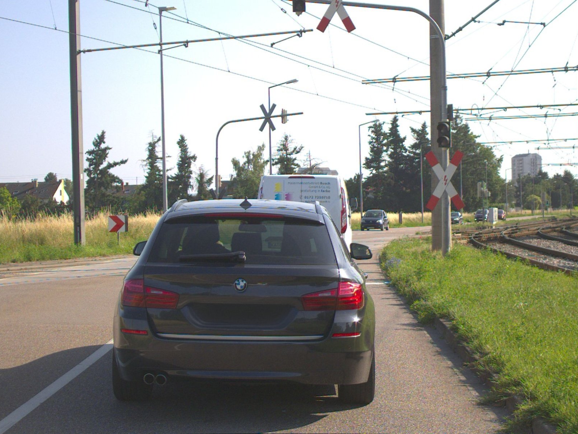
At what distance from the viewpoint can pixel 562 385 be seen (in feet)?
28.1

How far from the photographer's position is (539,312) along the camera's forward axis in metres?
12.7

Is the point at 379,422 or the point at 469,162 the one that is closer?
the point at 379,422

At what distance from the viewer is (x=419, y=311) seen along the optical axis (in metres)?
16.0

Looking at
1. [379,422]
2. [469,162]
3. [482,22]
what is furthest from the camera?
[482,22]

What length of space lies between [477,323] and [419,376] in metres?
2.07

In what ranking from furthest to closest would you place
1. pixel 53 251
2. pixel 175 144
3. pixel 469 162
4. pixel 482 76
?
pixel 482 76
pixel 175 144
pixel 53 251
pixel 469 162

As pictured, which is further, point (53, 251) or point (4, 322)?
point (53, 251)

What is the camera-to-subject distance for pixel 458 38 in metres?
29.4

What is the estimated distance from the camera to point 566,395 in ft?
25.9

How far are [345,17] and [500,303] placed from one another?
12658mm

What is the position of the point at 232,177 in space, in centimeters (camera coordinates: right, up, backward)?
(-257, 181, -5641)

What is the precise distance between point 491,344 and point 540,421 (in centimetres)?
313

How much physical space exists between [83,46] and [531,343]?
88.3 feet

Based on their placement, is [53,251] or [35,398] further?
[53,251]

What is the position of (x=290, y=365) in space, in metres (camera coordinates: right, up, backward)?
(0.01, -0.93, -7.81)

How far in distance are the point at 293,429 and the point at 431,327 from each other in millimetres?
6397

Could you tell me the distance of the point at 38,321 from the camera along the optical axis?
47.6 feet

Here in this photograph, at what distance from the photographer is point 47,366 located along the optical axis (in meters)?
10.8

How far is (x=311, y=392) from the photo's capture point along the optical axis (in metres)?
8.07

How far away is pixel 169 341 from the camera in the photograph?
7883mm

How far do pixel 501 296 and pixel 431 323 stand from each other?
1216mm

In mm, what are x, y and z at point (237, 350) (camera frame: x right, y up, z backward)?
(-326, -835, -7798)
